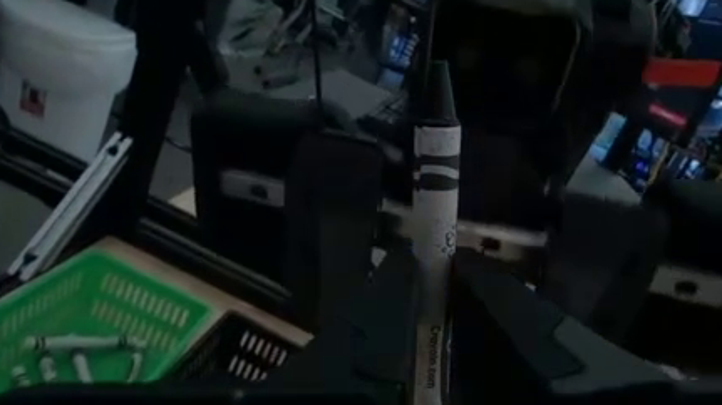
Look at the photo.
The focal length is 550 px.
Fingertips to the grey-white crayon at column 438, row 133: how far (centimeters)? Round it. Return JSON.
Answer: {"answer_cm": 3}
